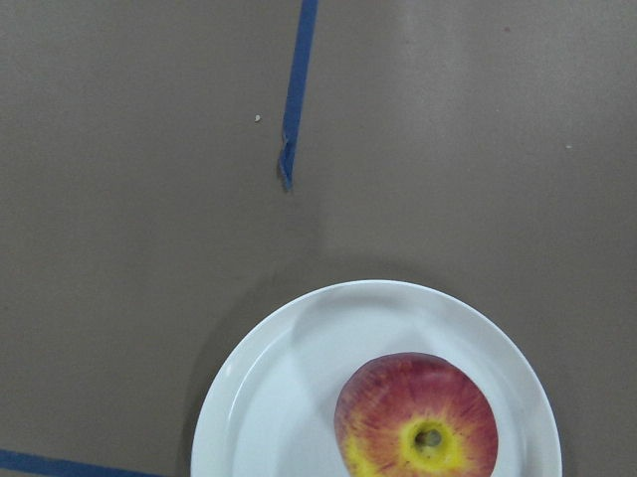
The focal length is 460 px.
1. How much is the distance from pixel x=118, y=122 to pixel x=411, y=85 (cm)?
17.4 cm.
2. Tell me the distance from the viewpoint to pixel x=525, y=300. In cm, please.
26.0 cm.
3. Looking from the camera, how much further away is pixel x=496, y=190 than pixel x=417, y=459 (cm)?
7.9 cm.
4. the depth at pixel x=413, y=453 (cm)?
18.8 cm.
